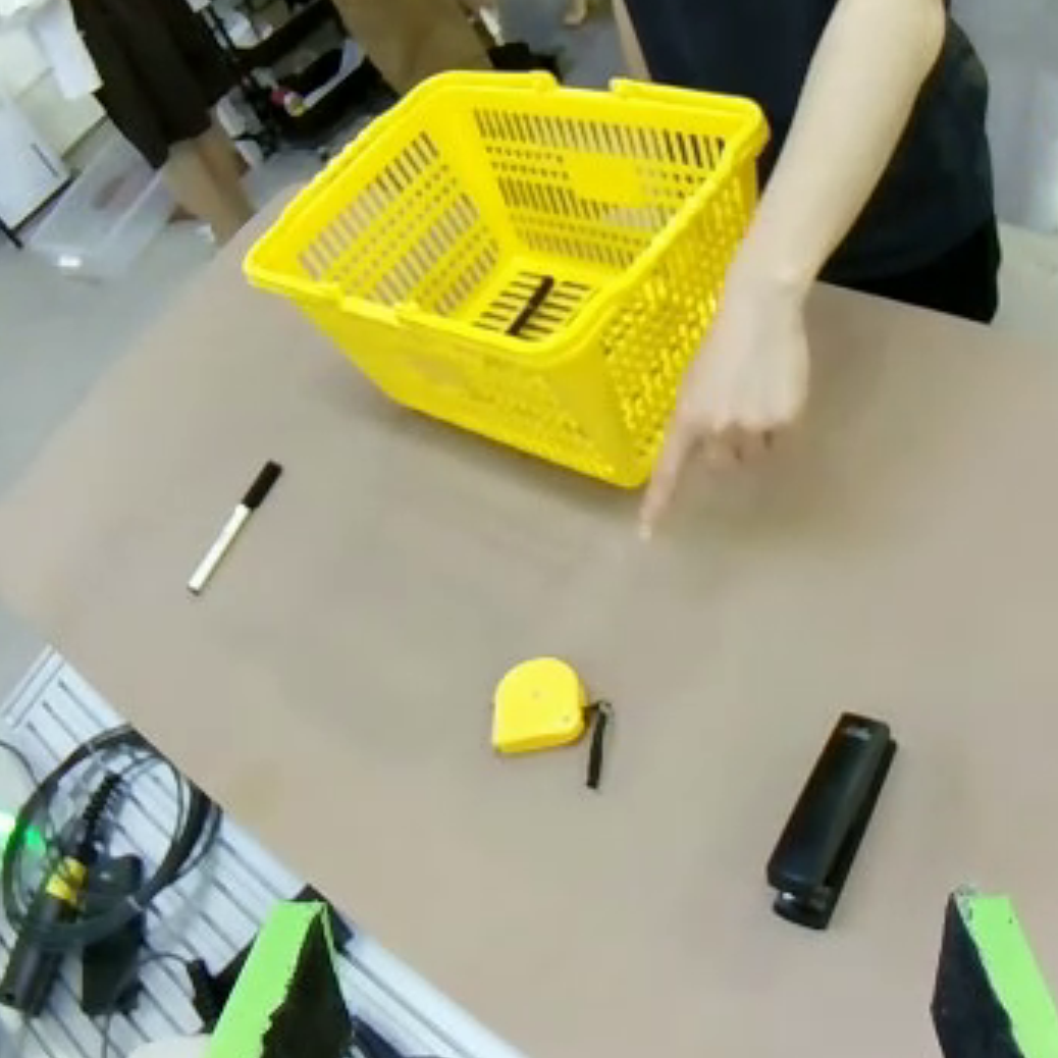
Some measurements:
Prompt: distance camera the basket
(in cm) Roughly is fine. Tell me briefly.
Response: Somewhere near 97 cm.

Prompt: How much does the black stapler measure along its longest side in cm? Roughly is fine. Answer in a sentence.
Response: I'd say 12 cm.

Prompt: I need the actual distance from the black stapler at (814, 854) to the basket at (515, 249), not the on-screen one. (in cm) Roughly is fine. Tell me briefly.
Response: Roughly 64 cm.

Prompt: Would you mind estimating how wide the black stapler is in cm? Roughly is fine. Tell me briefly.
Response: roughly 4 cm

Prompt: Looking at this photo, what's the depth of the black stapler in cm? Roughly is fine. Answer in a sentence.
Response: Its depth is about 57 cm.

